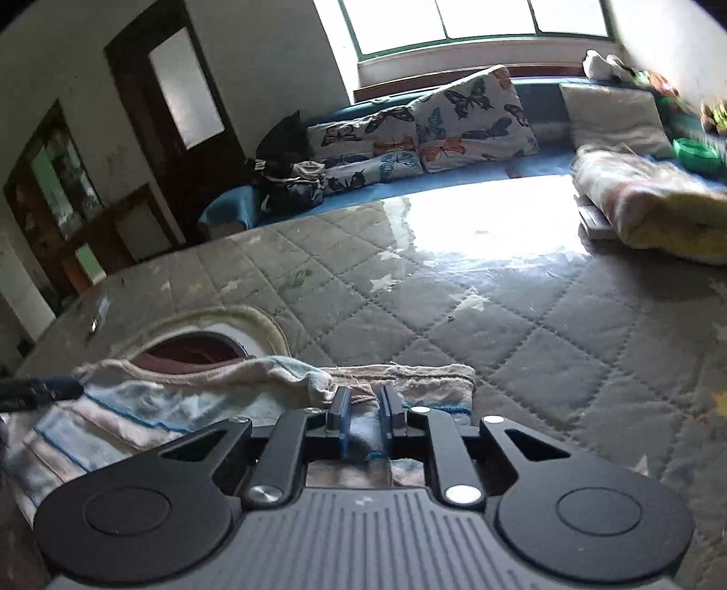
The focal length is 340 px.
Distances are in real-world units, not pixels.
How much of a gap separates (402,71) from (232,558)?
102.29 inches

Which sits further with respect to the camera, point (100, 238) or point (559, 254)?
point (100, 238)

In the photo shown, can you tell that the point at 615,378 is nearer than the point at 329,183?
Yes

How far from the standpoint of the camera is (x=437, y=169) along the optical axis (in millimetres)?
1450

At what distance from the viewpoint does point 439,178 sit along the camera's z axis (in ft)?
4.477

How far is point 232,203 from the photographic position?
1331mm

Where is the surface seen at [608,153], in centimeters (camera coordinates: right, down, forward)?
(28.0, -18.4, 27.7)

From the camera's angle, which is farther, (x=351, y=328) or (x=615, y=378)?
(x=351, y=328)

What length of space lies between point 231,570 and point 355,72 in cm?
254.6

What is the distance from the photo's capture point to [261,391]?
0.585 feet

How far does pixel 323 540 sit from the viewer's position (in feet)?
0.150

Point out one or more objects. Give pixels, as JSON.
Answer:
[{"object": "wall", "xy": [681, 38]}]

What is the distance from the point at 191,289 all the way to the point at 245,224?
1042 millimetres

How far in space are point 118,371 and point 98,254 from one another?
3333mm

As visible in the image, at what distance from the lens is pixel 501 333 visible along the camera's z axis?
7.61 inches

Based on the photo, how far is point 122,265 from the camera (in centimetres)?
266.5

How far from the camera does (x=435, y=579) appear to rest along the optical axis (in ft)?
0.123

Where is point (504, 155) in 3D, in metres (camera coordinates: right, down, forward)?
(0.667, -0.748, 1.371)
